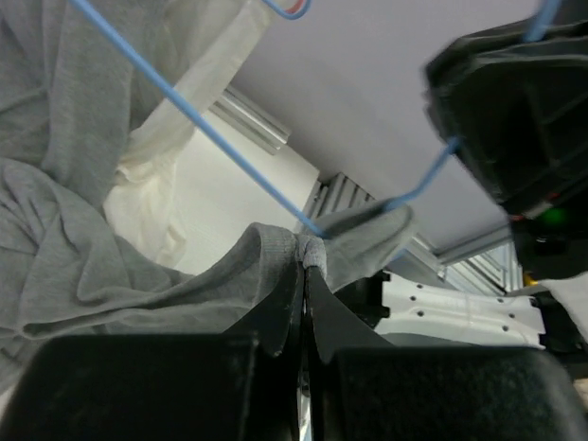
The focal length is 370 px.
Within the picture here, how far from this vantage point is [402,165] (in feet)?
2.149

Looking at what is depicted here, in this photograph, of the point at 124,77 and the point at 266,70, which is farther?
the point at 266,70

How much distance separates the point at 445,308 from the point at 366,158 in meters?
0.326

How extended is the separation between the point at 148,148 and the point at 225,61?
139mm

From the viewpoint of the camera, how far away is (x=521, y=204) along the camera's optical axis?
0.501 feet

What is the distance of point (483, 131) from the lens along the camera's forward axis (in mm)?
122

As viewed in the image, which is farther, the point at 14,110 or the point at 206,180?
the point at 206,180

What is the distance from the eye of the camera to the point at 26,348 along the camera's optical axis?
35.7cm

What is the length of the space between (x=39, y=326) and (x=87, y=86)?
23.0cm

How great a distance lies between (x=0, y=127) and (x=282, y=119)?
0.398 meters

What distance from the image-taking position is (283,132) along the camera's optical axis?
2.110 feet

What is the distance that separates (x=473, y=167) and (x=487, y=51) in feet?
0.150

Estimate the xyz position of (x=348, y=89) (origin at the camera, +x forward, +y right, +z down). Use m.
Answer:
(0.573, 0.085, -0.204)

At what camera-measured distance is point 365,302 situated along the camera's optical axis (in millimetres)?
430

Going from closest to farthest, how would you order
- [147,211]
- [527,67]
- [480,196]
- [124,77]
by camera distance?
[527,67] < [124,77] < [147,211] < [480,196]

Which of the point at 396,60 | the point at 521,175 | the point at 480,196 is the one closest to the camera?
the point at 521,175

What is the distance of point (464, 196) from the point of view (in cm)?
66.3

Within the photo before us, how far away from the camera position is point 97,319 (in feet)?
1.115

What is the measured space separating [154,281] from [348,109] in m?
0.398

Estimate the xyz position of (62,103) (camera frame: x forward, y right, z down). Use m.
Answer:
(0.359, -0.223, -0.113)

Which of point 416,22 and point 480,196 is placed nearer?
point 416,22

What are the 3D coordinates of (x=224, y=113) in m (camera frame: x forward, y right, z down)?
(0.621, -0.115, -0.180)

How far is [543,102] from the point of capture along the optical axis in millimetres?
123
